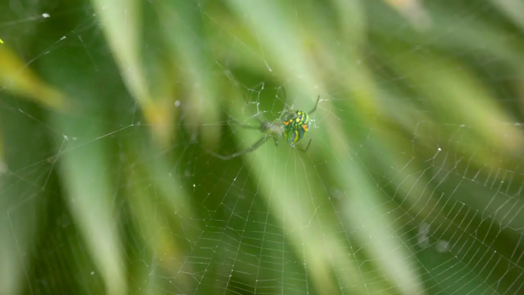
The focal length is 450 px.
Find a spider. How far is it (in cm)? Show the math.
Position in the image: (279, 129)
Edges: (216, 156), (318, 105)
Apparent span = √((318 - 216)² + (156 - 105)²) = 114 px
Physical span ≈ 1.7 cm
Depth = focal length · physical span / apparent span = 450 · 1.7 / 114 = 6.7 cm
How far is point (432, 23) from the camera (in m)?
0.054
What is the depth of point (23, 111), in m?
0.047
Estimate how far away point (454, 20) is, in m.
0.055
